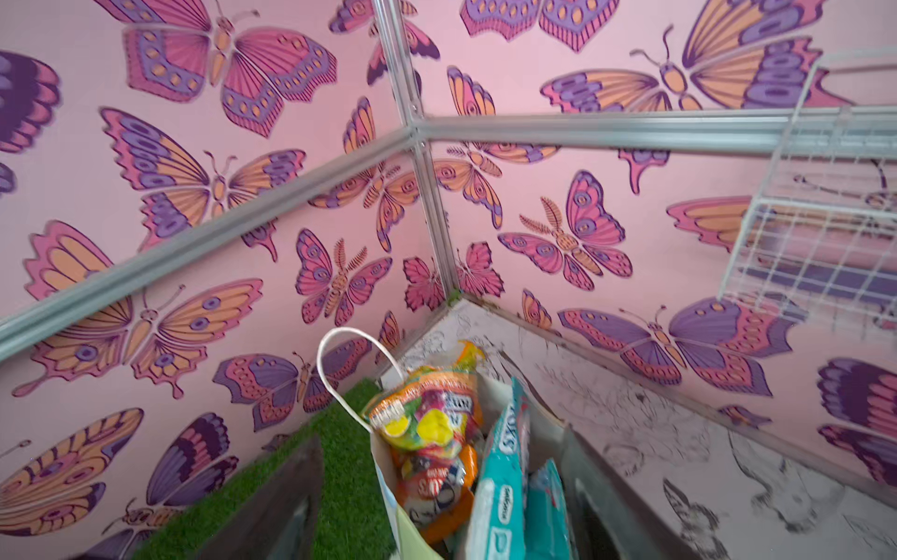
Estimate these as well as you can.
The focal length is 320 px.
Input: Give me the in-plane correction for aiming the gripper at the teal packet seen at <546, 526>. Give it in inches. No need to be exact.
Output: Right 3 inches, then down 7 inches.
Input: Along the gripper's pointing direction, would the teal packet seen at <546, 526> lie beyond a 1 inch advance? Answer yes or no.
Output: Yes.
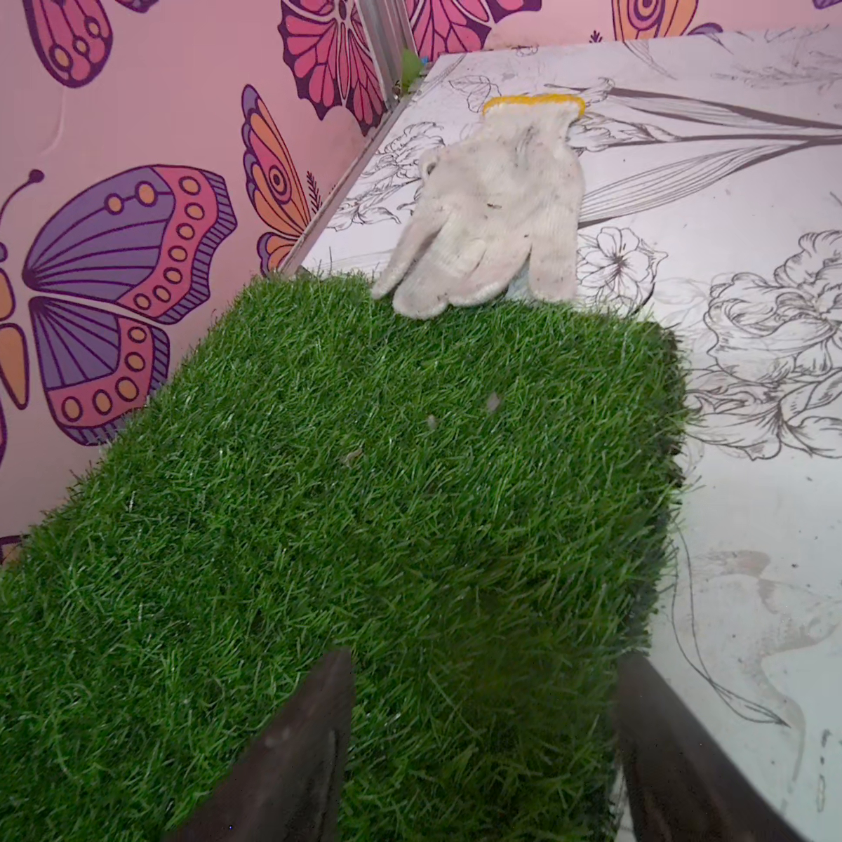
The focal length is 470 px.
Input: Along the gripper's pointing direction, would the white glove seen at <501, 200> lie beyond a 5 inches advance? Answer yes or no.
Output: Yes.
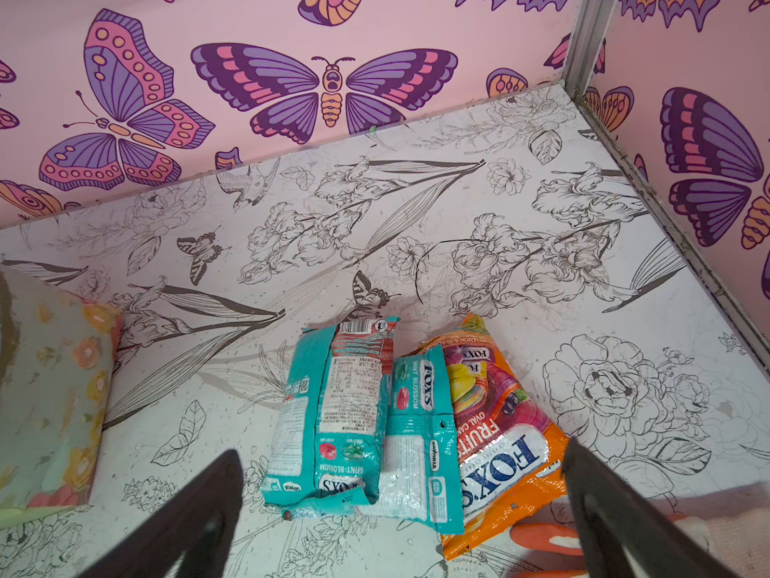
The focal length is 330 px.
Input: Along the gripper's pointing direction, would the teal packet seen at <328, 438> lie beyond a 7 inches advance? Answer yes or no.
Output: No.
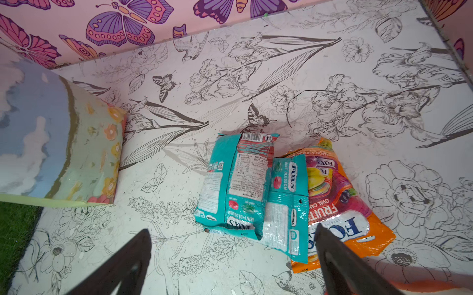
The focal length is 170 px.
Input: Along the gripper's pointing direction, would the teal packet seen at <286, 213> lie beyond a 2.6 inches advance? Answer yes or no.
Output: Yes.
